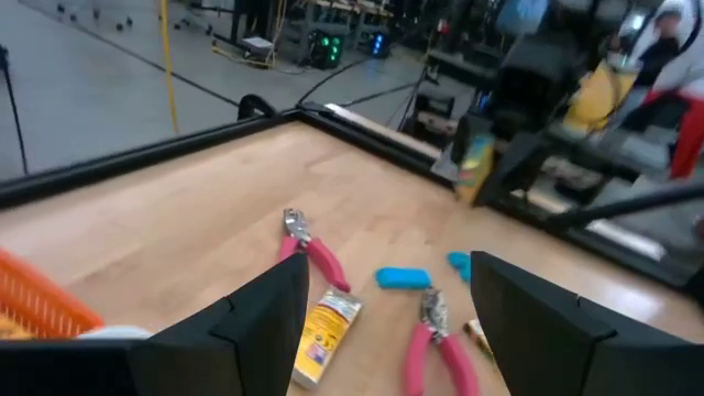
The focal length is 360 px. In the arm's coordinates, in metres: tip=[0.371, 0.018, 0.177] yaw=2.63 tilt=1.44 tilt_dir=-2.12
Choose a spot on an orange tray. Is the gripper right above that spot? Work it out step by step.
Orange tray: pixel (37, 306)
Going straight down, the gripper lands: below the picture
Gap right in the picture ≈ -0.167 m
Gap up in the picture ≈ 0.069 m
Picture right, in the arm's axes = (cos(yaw), sin(yaw)) = (cos(2.63), sin(2.63)) = (-0.872, 0.490)
Picture up, in the arm's axes = (-sin(yaw), cos(yaw)) = (-0.490, -0.872)
Move = gap right * picture right + gap up * picture up = -0.167 * (-0.872, 0.490) + 0.069 * (-0.490, -0.872) = (0.112, -0.142) m
New position = tip + move = (0.371, 0.018) + (0.112, -0.142) = (0.483, -0.124) m
Length of the move = sqrt(0.112^2 + (-0.142)^2) = 0.181 m
Lined up (within 0.02 m)? 0.181 >= 0.02, so no
